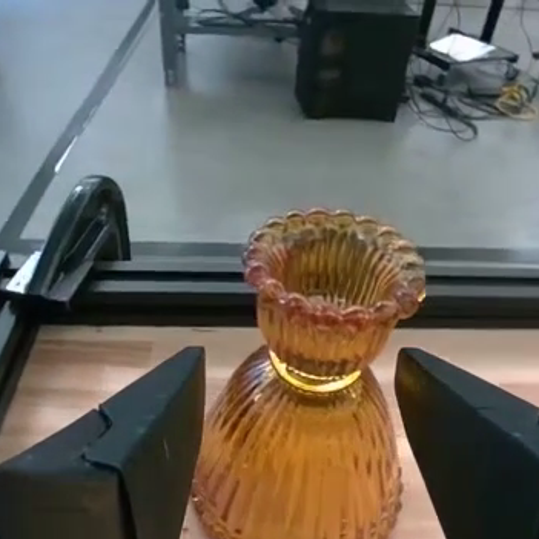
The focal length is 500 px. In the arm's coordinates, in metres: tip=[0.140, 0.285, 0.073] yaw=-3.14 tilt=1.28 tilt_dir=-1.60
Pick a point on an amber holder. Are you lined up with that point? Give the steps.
Amber holder: at (315, 384)
Spot straight below the gripper: (299, 384)
Gap right in the picture ≈ 0.004 m
Gap up in the picture ≈ -0.001 m
Picture right, in the arm's axes = (cos(yaw), sin(yaw)) = (cos(-3.14), sin(-3.14)) = (-1.000, -0.002)
Picture up, in the arm's axes = (-sin(yaw), cos(yaw)) = (0.002, -1.000)
Move = gap right × picture right + gap up × picture up = 0.004 × (-1.000, -0.002) + (-0.001) × (0.002, -1.000) = (-0.004, 0.001) m
Goal = tip + move = (0.140, 0.285) + (-0.004, 0.001) = (0.136, 0.286) m
Length of the move = √((-0.004)² + 0.001²) = 0.004 m
Lined up (within 0.02 m)? 0.004 < 0.02, so yes
